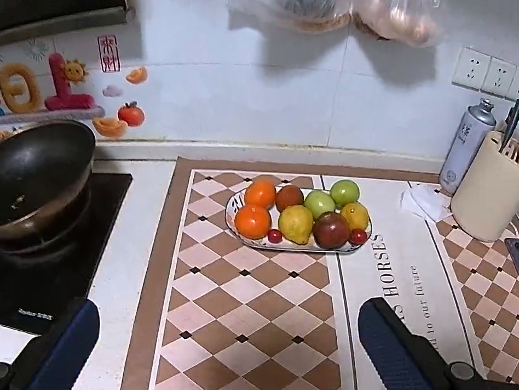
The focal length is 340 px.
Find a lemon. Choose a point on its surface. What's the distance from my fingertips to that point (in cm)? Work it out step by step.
Where the fingertips would meet: pixel (225, 291), depth ≈ 13.1 cm
Lemon: pixel (296, 222), depth ≈ 55.4 cm
Ahead = object depth - fingertip depth = 55.4 - 13.1 = 42.3 cm
Right of the fingertips ≈ 11.8 cm
Down from the fingertips ≈ -0.2 cm
Straight-line distance = sqrt(ahead^2 + right^2 + down^2) = sqrt(42.3^2 + 11.8^2 + (-0.2)^2) = 43.9 cm
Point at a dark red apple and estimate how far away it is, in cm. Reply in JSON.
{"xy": [330, 230], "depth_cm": 54.0}
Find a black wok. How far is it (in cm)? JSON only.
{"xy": [28, 175], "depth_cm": 62.3}
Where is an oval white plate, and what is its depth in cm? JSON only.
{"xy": [364, 241], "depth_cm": 55.2}
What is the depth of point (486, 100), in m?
0.56
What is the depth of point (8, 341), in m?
0.44
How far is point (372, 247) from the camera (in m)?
0.59
